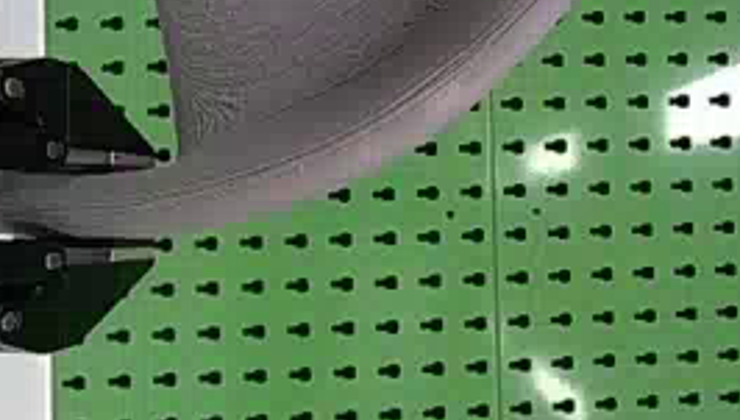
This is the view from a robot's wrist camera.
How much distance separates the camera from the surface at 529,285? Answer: Approx. 68.3 cm
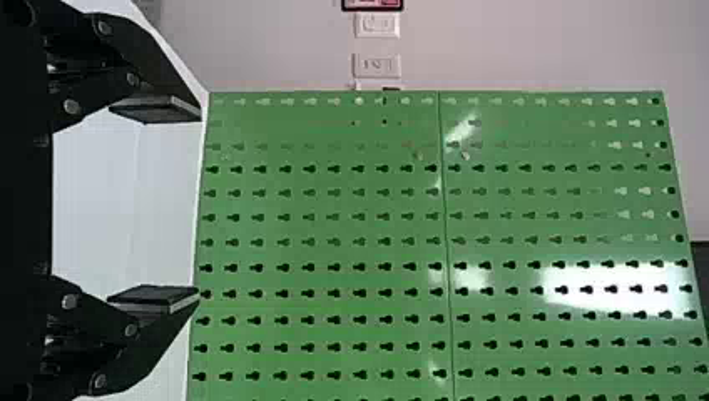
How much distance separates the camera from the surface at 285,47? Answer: Approx. 94.8 cm
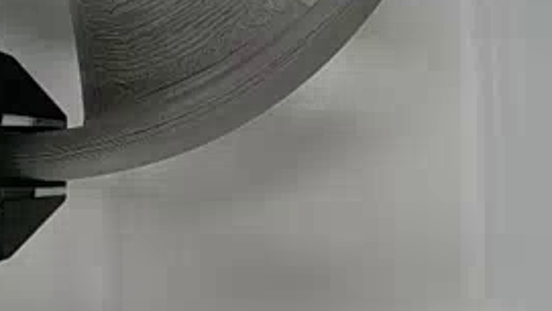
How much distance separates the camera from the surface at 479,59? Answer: Approx. 36.7 cm
